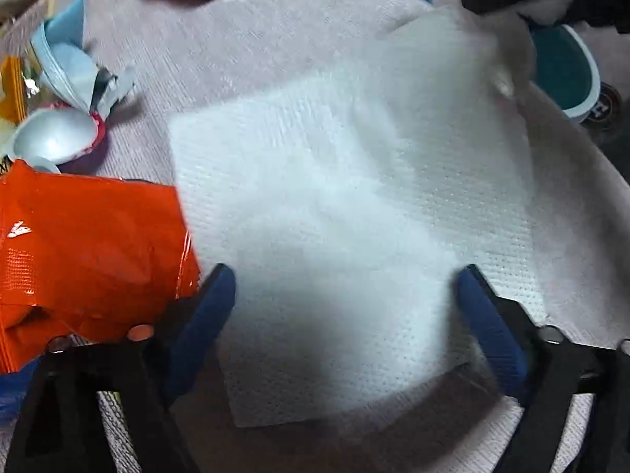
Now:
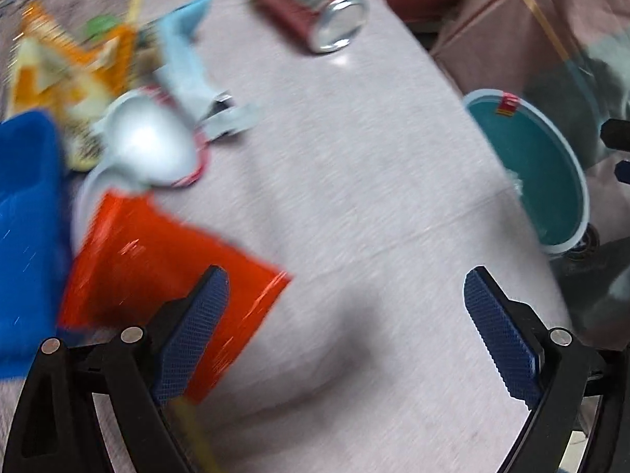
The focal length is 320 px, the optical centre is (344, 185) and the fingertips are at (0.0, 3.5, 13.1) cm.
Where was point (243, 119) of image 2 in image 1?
[124, 82]
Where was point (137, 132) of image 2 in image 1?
[40, 139]
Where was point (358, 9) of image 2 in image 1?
out of view
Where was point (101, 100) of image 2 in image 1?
[6, 130]
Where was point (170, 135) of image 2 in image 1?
[71, 129]
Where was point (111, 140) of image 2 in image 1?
[17, 155]
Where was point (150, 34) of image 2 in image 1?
[30, 55]
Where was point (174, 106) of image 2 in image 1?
[70, 106]
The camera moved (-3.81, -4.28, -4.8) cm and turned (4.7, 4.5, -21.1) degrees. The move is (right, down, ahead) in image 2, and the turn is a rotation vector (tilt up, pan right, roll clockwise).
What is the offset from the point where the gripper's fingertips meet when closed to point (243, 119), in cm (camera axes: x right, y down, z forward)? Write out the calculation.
Match in image 1: (124, 82)
Lens distortion: too large to triangulate
Estimated depth ≈ 17.8 cm
Right of the camera ≈ -5.9 cm
Down from the camera ≈ -3.9 cm
Offset = (right, down, depth) - fingertips = (-5.9, -3.9, 17.8) - (0.0, 3.5, 13.1) = (-5.9, -7.4, 4.7) cm
Would the fingertips close on that exact spot? no
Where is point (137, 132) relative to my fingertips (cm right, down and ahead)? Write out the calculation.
Match in image 1: (40, 139)
Lens distortion: too large to triangulate
Estimated depth ≈ 15.3 cm
Right of the camera ≈ -11.9 cm
Down from the camera ≈ -3.0 cm
Offset = (right, down, depth) - fingertips = (-11.9, -3.0, 15.3) - (0.0, 3.5, 13.1) = (-11.9, -6.5, 2.2) cm
Would the fingertips close on that exact spot? no
